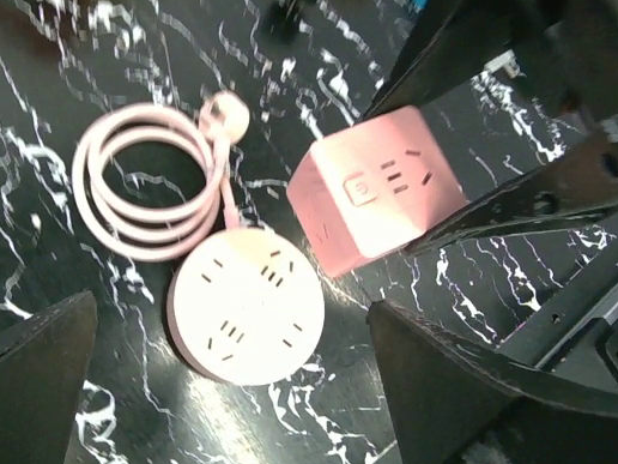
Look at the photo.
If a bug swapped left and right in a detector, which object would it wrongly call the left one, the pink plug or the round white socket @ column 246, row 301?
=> The pink plug
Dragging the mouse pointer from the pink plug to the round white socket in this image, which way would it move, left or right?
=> Left
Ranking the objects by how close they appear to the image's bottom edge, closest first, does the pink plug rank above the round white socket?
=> No
